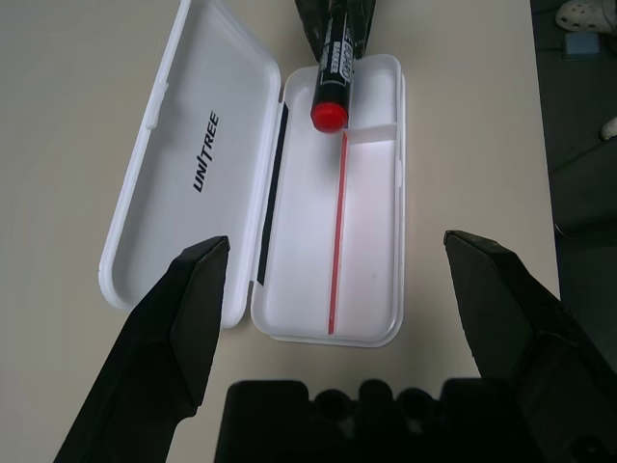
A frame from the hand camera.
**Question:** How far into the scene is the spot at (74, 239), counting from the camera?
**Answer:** 29.5 centimeters, roughly.

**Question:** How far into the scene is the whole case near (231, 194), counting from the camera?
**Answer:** 23.6 centimeters, roughly.

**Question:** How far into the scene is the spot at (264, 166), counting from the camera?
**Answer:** 25.8 centimeters, roughly.

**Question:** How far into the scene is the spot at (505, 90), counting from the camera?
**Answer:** 24.1 centimeters, roughly.

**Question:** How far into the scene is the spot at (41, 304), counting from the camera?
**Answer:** 28.0 centimeters, roughly.

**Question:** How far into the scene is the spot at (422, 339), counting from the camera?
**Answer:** 19.8 centimeters, roughly.

